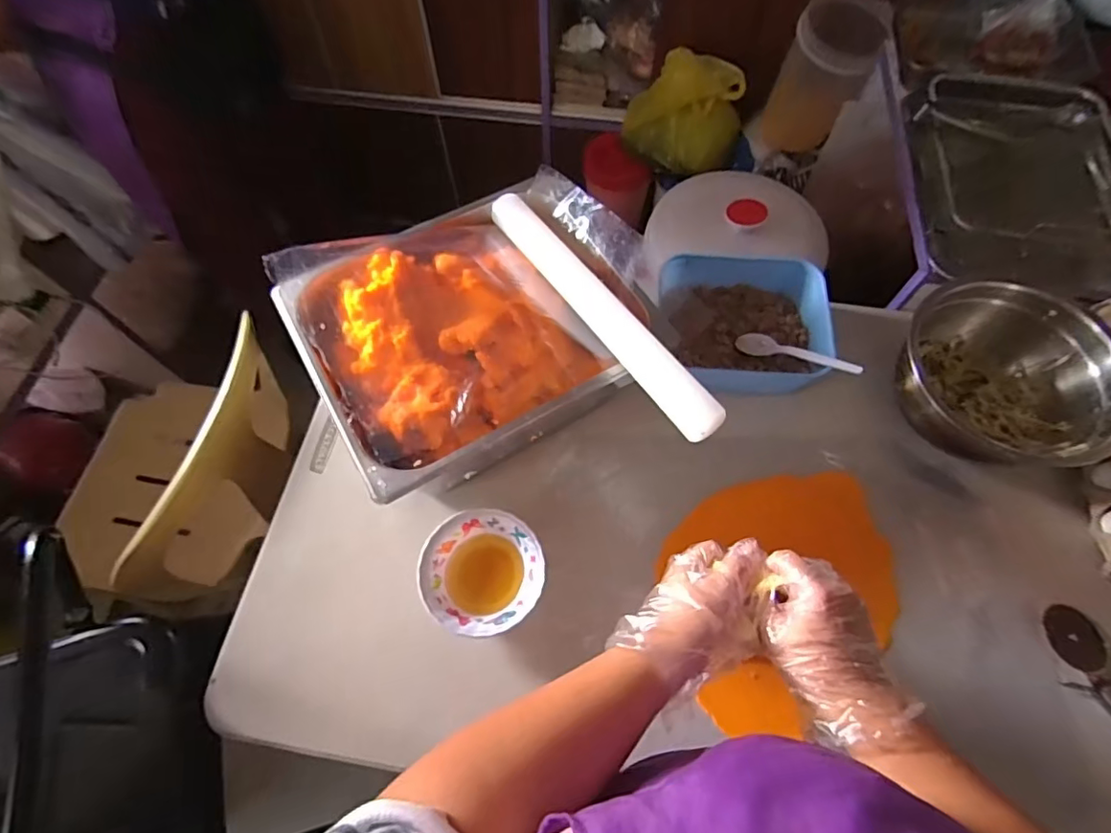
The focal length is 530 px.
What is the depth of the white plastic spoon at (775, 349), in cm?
61.6
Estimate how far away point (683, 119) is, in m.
1.023
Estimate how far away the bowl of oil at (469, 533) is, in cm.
55.5
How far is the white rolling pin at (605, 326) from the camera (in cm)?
52.6
